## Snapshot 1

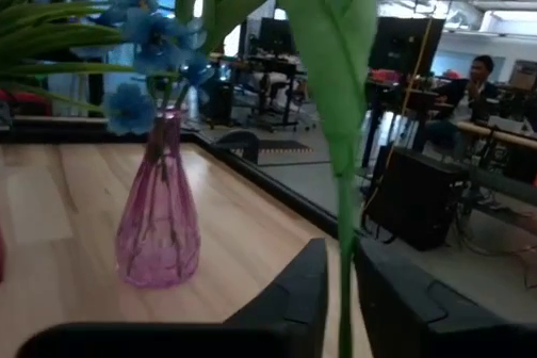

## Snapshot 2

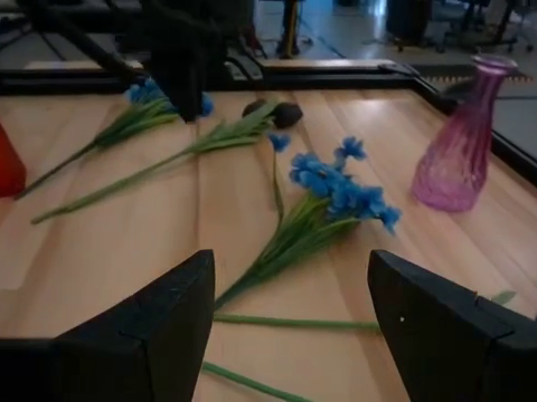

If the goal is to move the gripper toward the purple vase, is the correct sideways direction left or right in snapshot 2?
Right.
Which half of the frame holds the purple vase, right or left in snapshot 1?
Left.
